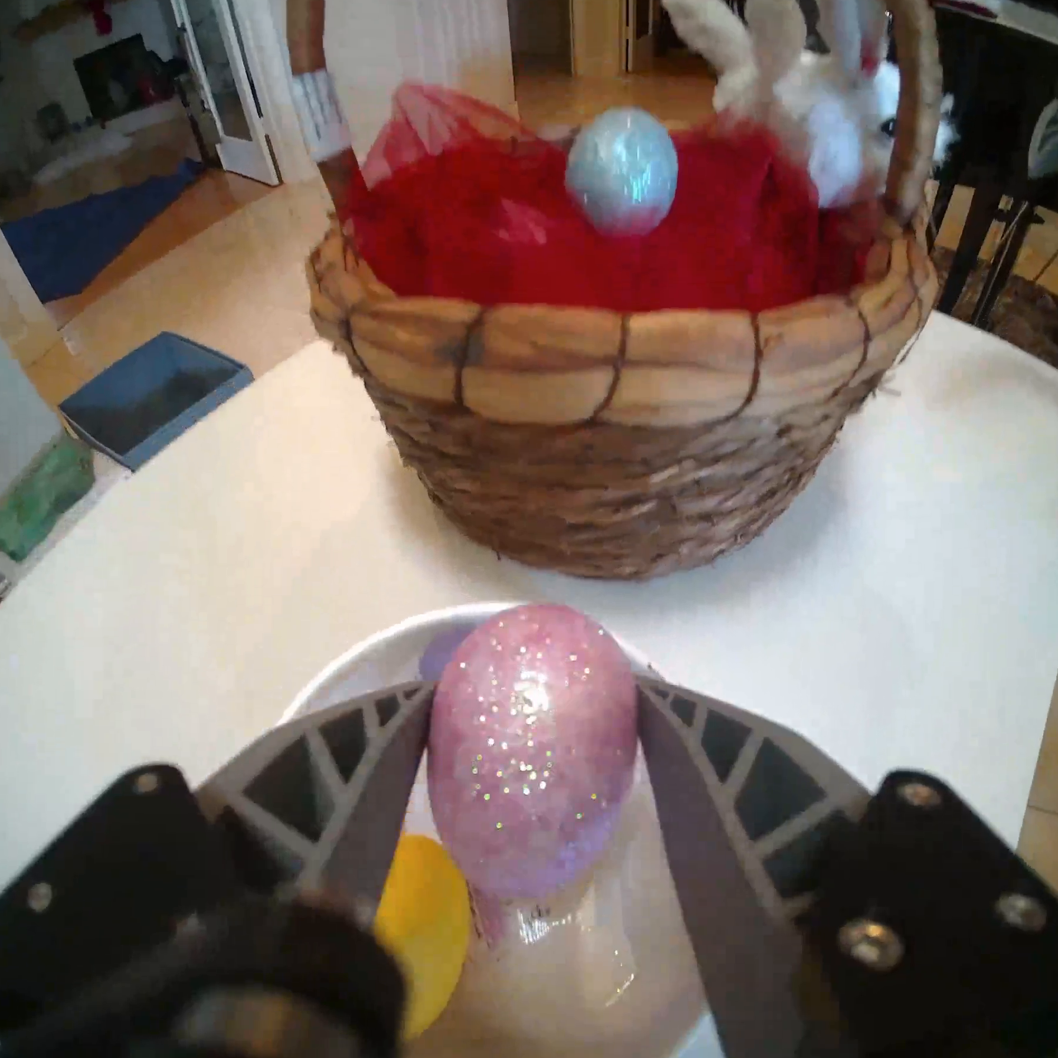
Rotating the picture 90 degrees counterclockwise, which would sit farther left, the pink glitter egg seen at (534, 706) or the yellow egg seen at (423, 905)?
the pink glitter egg
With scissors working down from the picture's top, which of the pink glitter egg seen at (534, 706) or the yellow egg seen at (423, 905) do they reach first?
the pink glitter egg
